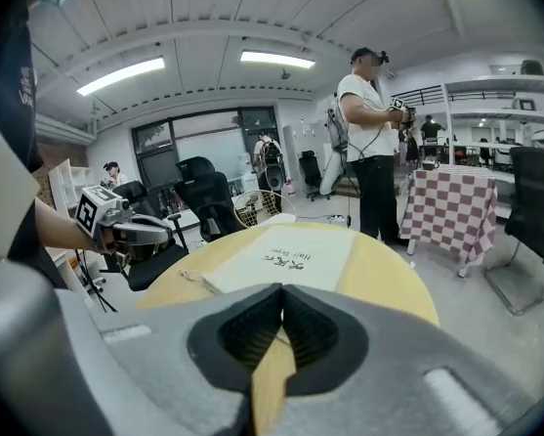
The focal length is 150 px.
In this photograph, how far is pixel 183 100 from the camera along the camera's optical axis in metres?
2.485

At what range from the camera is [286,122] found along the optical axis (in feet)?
11.717

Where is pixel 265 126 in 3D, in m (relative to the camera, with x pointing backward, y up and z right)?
(-3.628, 2.488, -0.207)

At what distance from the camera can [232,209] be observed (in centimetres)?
120.2

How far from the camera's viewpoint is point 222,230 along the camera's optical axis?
4.320ft

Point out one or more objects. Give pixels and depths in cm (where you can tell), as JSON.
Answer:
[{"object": "person", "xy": [369, 150], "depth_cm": 84.3}, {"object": "checkered cloth", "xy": [452, 209]}, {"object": "bag", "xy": [286, 257], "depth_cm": 33.3}]

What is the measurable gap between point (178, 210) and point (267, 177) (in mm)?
2437

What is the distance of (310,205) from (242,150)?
2.229 metres

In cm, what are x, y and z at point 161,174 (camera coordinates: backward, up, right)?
(-305.3, 102.1, -268.4)

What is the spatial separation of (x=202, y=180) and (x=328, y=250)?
1.052 m

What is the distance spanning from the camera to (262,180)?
2.712 metres

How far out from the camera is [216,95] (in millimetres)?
2711

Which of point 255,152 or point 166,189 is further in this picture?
point 166,189

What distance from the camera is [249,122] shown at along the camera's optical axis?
347.6 centimetres

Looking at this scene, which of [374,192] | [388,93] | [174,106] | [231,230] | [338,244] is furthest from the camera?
[388,93]

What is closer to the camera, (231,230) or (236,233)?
(236,233)

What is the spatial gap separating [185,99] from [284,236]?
394.0 cm

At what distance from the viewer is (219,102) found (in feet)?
9.433
